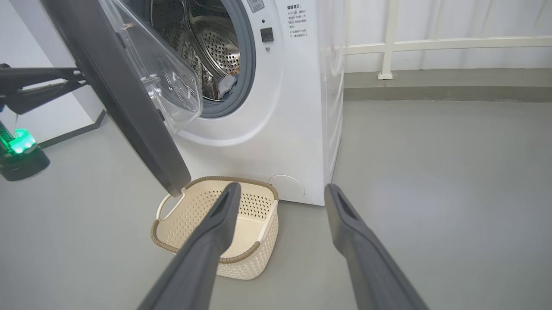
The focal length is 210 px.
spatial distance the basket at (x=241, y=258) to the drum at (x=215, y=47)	25.0 inches
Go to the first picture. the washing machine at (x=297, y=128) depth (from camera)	17.6 inches
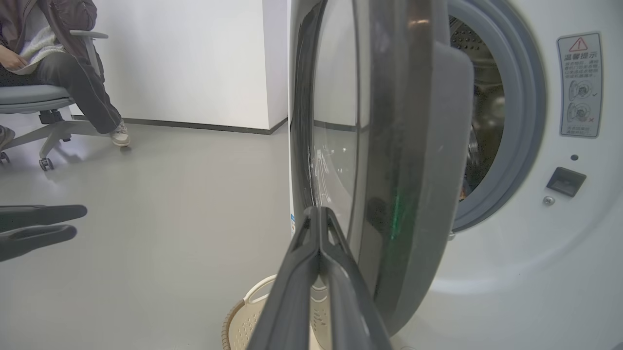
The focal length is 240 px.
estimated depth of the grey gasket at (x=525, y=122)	7.9 inches
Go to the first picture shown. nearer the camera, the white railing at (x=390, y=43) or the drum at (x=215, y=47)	the drum
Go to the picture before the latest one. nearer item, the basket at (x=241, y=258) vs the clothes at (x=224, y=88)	the basket
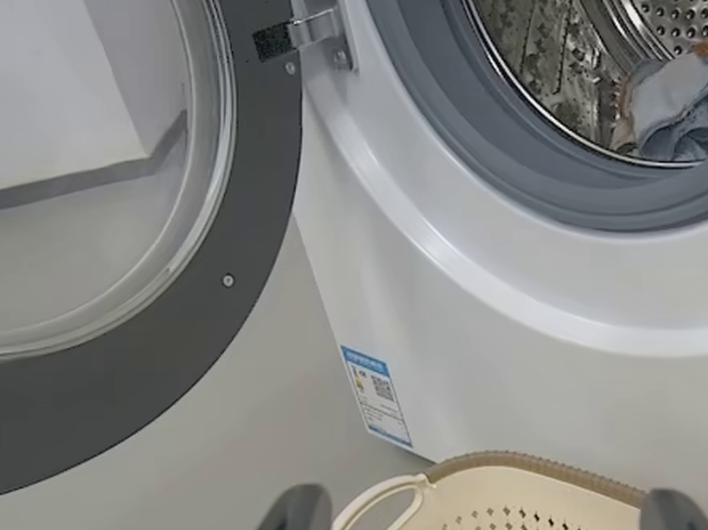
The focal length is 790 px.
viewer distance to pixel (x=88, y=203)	19.8 inches
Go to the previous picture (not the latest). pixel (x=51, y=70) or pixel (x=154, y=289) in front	pixel (x=154, y=289)
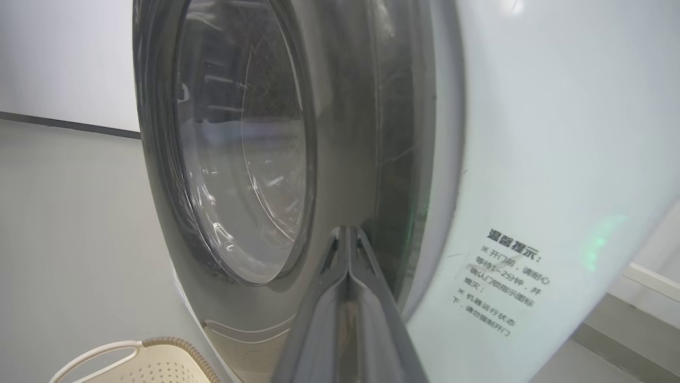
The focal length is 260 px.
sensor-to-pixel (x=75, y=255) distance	24.8 inches
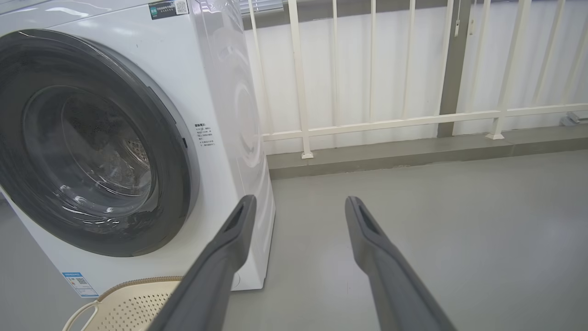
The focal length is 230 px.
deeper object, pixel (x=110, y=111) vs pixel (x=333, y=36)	pixel (x=333, y=36)
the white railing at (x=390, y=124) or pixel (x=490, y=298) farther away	the white railing at (x=390, y=124)
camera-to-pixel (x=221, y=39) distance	19.1 inches
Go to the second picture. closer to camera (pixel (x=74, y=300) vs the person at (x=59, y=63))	pixel (x=74, y=300)
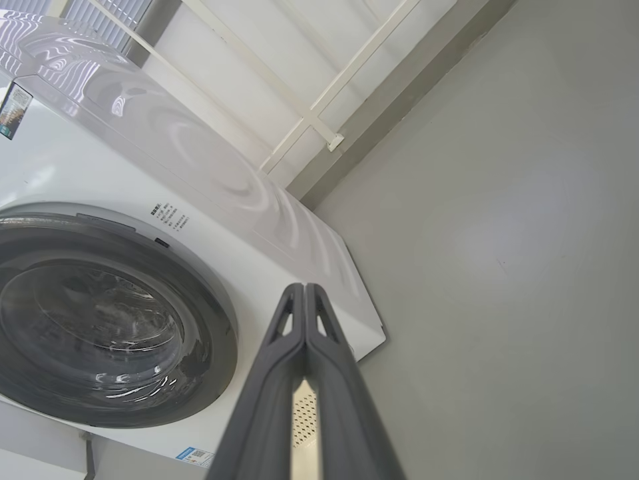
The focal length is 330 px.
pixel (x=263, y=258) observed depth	19.1 inches
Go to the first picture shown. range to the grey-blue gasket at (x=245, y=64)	16.1 inches
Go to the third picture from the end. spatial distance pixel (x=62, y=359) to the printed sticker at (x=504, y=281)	27.0 inches
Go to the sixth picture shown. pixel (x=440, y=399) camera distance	19.8 inches
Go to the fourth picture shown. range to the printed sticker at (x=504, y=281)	3.7 inches
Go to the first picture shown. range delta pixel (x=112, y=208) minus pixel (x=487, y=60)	-6.7 inches
